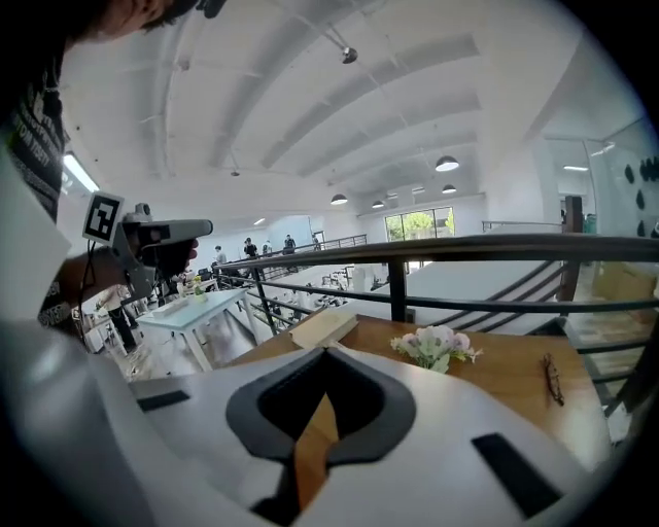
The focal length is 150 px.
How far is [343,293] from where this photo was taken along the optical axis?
2.557ft

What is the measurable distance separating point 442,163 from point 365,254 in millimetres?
3455

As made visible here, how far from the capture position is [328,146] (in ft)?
12.192

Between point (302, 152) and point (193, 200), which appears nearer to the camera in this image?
point (193, 200)

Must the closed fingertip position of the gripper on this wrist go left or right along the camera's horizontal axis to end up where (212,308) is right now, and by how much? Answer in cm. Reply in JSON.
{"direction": "left", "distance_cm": 89.9}

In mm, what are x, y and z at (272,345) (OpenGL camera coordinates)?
(-216, -296, -535)

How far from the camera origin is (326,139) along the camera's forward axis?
11.112 ft

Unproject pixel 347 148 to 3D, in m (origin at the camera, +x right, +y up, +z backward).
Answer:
(0.505, 3.308, -3.717)

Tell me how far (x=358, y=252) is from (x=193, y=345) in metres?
1.228

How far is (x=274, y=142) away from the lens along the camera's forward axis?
310.5cm

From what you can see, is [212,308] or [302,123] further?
[302,123]

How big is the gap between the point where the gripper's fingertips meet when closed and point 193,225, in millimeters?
219

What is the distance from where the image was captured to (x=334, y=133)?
3154 mm

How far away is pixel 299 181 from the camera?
4.893 m

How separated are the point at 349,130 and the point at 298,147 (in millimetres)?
1399

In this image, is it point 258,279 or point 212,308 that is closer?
point 212,308

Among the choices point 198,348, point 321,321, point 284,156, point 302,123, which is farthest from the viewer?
point 284,156

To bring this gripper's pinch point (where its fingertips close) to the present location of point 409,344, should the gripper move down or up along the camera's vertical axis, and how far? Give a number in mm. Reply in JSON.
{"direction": "down", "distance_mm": 144}

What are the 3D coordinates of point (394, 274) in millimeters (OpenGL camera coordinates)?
(246, -27, -560)

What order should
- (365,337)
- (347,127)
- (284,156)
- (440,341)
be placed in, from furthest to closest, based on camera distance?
(284,156) → (347,127) → (365,337) → (440,341)

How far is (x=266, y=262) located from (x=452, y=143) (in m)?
5.559

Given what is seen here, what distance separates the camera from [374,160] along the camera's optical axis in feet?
14.661

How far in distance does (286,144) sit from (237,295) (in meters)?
3.788

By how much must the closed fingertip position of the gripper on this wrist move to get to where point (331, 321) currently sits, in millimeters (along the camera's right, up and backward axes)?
(13, -143, -436)

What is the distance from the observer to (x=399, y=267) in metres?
0.545

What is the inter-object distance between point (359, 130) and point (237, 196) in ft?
12.005

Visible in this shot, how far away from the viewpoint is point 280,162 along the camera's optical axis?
400.3cm
